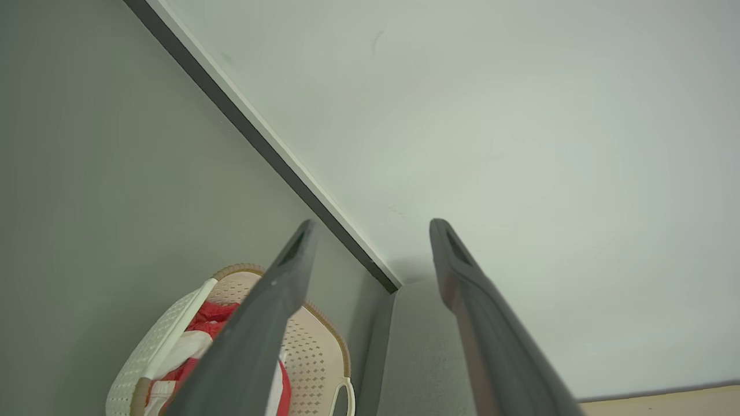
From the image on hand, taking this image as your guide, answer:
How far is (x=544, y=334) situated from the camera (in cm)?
103.3

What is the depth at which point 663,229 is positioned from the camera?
2.197ft

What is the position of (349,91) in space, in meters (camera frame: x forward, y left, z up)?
(0.542, 0.041, 0.251)

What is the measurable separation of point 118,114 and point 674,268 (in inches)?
52.66

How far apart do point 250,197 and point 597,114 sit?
0.715m

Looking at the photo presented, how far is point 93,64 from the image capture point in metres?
0.408

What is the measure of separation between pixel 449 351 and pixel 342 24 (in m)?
0.667

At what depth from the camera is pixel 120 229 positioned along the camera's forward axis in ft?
1.275

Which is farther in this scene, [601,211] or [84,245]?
[601,211]

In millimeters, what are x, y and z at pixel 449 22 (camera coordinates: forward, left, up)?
(451, -130, 326)

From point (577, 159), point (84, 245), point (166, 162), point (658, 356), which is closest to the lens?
point (84, 245)

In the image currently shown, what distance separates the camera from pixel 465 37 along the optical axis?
46.3 cm

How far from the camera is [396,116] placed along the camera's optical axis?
22.23 inches

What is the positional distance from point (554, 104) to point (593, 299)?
694 millimetres

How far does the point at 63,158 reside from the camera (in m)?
0.351

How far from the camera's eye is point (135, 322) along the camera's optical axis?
1.231ft

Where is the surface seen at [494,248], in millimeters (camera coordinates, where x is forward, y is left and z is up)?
(779, -344, -79)

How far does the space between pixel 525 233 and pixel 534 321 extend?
452mm

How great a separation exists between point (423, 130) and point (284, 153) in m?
0.313

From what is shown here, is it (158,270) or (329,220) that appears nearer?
(158,270)

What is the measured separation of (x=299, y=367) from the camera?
51.4cm

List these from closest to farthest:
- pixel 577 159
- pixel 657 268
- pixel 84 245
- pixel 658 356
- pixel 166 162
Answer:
pixel 84 245
pixel 166 162
pixel 577 159
pixel 657 268
pixel 658 356

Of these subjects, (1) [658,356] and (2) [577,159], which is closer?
(2) [577,159]
